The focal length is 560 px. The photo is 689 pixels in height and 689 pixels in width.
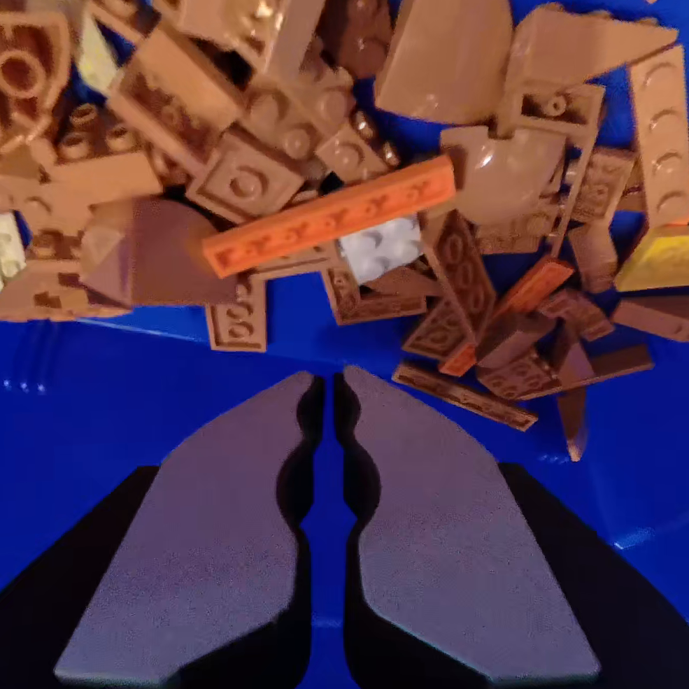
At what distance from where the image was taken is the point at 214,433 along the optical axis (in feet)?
0.334

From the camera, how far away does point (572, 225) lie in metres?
0.129

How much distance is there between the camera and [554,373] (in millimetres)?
159

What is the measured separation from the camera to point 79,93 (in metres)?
0.103

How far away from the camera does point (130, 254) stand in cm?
10.6

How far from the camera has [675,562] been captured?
145 millimetres
